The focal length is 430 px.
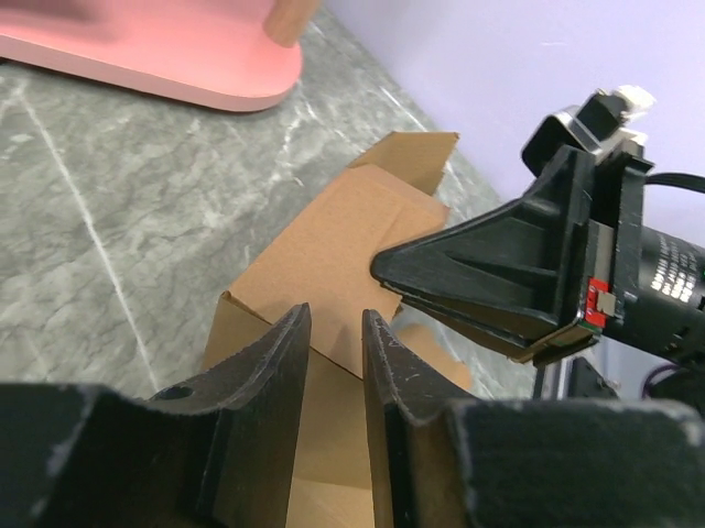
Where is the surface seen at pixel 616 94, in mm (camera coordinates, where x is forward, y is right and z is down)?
(240, 149, -97)

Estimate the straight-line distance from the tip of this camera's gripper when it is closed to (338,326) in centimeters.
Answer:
2.2

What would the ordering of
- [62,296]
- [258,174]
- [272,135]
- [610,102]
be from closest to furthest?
[62,296] < [610,102] < [258,174] < [272,135]

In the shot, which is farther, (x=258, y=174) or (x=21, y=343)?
(x=258, y=174)

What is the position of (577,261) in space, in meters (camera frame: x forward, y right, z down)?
(0.178, 0.094, -0.002)

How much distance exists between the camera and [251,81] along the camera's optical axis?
1.048ft

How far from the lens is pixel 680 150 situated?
46.9 cm

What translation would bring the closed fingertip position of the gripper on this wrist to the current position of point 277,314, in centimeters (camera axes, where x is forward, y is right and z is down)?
(1.1, -2.2, 0.0)

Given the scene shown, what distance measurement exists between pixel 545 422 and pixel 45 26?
0.31 metres

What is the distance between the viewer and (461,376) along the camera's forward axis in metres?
0.32

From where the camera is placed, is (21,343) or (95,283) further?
(95,283)

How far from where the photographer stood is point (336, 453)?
0.641ft

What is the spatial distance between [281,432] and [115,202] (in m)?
0.20

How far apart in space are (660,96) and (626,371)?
1.034 feet

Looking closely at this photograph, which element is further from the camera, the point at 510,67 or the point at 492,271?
the point at 510,67

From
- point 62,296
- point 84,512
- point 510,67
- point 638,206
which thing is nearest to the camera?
point 84,512

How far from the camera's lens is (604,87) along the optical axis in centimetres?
46.7

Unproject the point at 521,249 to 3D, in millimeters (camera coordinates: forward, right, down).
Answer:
(199, 79, -8)

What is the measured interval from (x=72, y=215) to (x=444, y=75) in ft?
1.50

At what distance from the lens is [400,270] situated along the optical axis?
0.19 m

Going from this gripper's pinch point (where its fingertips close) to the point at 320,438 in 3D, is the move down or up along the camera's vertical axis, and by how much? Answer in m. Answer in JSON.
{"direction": "down", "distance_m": 0.058}

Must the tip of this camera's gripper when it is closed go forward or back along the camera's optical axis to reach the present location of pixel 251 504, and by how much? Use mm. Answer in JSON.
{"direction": "back", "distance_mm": 74}

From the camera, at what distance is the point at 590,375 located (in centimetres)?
44.6

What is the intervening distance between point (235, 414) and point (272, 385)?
0.03 meters

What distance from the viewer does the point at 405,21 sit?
520 millimetres

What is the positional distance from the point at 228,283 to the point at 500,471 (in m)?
0.25

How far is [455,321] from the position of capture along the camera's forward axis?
198 mm
